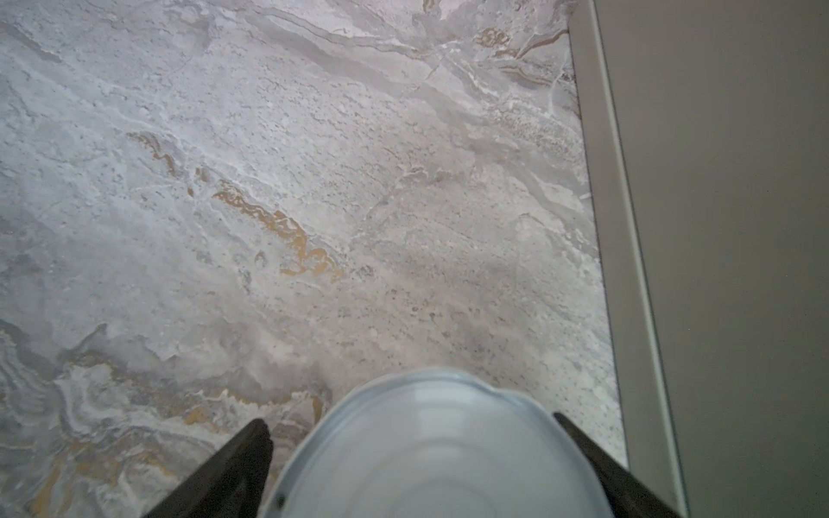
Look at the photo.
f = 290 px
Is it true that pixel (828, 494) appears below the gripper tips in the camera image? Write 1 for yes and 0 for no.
1
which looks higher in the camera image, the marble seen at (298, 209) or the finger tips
the marble seen at (298, 209)
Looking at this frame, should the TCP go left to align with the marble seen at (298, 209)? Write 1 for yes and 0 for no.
1
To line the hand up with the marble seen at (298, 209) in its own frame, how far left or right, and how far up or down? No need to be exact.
left 2 inches, up 2 inches
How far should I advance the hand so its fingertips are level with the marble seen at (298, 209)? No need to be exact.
3 inches
